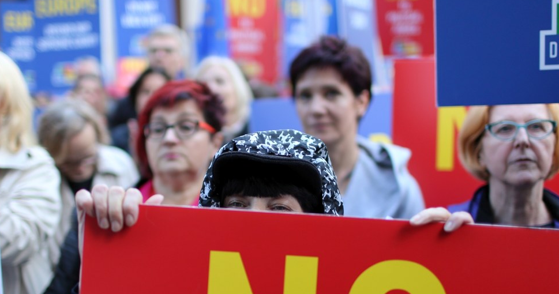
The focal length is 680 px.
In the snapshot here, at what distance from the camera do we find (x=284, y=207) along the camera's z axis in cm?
180

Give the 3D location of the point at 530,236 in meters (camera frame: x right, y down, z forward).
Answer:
(0.56, 0.20, 1.53)

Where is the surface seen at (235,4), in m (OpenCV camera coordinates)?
(-0.49, -1.60, 7.62)

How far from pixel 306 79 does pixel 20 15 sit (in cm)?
589

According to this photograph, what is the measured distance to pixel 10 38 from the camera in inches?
316

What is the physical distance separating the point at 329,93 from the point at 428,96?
55cm

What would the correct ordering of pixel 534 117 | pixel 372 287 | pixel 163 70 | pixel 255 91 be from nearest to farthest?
pixel 372 287 < pixel 534 117 < pixel 163 70 < pixel 255 91

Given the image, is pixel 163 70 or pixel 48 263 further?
pixel 163 70

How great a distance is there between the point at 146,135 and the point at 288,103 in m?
1.77

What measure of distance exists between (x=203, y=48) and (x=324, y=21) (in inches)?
66.9

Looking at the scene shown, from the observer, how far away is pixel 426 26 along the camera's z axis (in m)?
6.18

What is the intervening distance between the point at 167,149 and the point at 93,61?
397 centimetres

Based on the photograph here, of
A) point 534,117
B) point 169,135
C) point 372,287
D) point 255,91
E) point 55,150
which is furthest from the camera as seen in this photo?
point 255,91

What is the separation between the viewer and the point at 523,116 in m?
2.51

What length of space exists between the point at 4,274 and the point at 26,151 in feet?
1.69

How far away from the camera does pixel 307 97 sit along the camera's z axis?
333 centimetres

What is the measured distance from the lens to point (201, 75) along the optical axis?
518 cm

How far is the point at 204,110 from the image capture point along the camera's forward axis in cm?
309

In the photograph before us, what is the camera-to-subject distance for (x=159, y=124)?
3.02 m

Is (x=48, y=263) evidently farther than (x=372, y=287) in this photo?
Yes

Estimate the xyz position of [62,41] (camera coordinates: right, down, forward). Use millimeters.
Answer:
(-2162, -1056, 6694)

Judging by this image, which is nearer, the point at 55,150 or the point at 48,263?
the point at 48,263

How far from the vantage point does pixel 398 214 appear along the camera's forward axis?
3.07m
